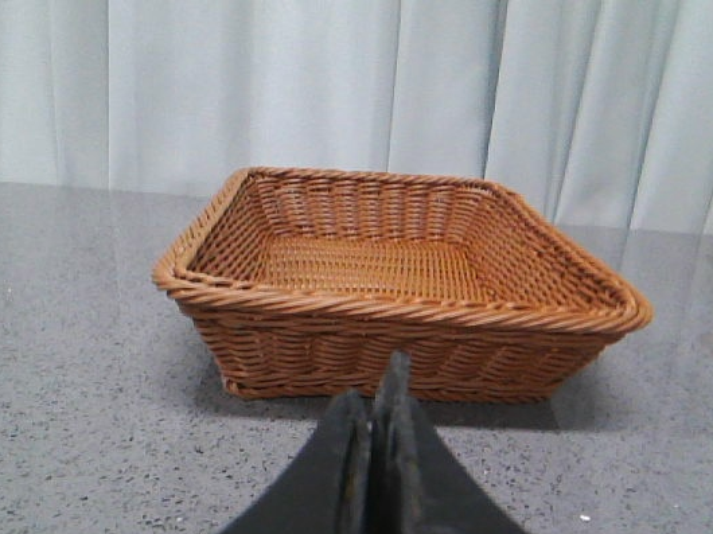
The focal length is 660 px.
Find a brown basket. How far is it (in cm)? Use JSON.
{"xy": [308, 275], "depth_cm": 49.8}
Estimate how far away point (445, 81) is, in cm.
73.8
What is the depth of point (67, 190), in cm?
74.8
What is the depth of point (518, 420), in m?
0.340
